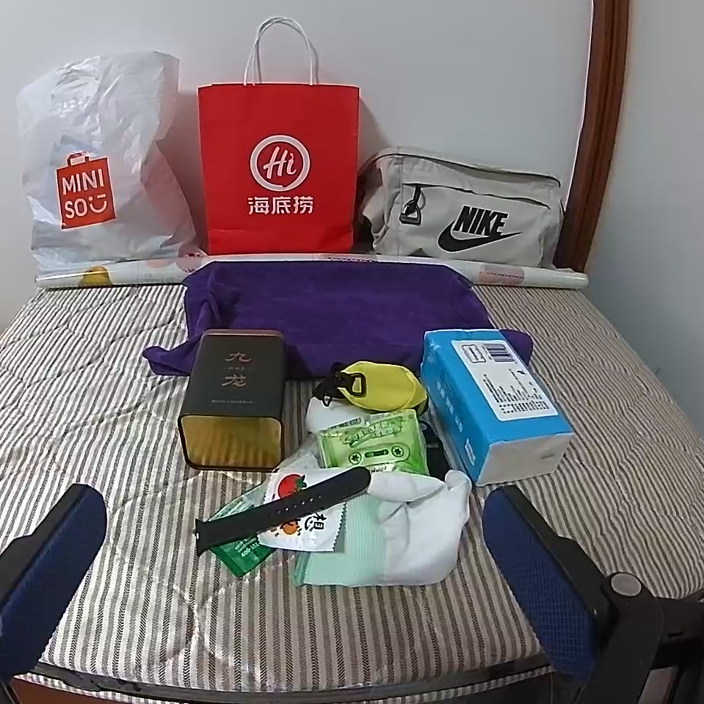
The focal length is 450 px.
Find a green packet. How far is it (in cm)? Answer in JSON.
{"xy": [382, 440], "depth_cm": 31.5}
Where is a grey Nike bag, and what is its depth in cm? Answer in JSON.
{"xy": [427, 205], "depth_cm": 63.8}
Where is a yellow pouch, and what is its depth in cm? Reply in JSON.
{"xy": [382, 387], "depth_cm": 33.7}
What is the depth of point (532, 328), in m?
0.563
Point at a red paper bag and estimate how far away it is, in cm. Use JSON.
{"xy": [276, 145], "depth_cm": 58.9}
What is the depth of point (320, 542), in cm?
28.3
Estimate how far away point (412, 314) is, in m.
0.566
